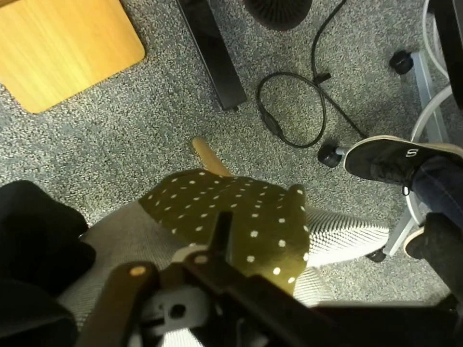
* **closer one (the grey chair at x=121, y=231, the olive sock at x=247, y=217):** olive sock
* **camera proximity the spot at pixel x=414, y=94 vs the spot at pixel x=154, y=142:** spot at pixel x=154, y=142
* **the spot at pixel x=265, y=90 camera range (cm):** 102.8
